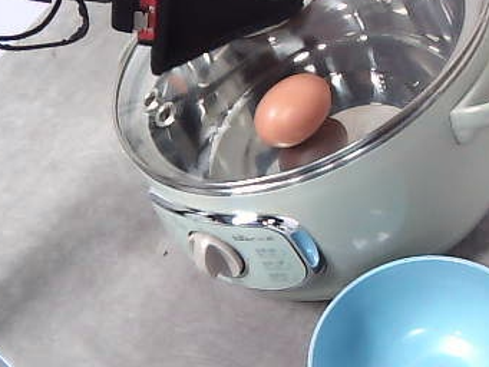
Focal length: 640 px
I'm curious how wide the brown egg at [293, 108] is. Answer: 5.9 centimetres.
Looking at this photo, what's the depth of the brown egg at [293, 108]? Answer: 43.7 centimetres.
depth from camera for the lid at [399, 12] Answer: 43.3 centimetres.
